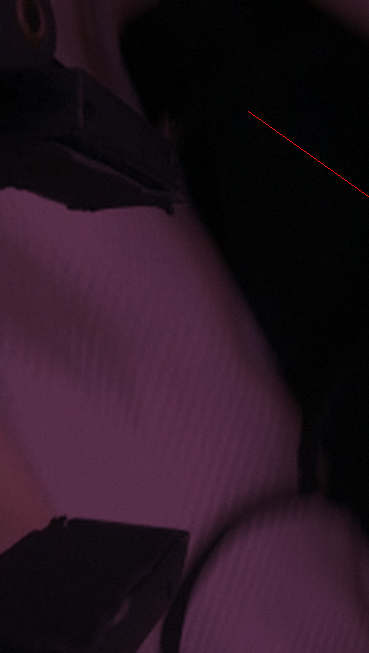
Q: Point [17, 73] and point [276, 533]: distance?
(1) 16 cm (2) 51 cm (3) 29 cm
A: (1)
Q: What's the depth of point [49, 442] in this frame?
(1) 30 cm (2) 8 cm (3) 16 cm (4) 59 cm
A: (3)
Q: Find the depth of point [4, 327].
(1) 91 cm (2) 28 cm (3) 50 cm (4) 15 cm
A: (4)
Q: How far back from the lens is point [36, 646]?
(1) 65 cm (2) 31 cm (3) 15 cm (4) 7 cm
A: (4)
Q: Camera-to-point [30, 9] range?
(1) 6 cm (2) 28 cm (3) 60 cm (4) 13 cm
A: (1)
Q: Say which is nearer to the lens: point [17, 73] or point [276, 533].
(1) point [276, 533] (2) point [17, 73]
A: (2)
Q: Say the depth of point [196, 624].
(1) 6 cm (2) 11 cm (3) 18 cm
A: (3)
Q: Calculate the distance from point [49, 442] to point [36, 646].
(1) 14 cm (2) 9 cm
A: (2)
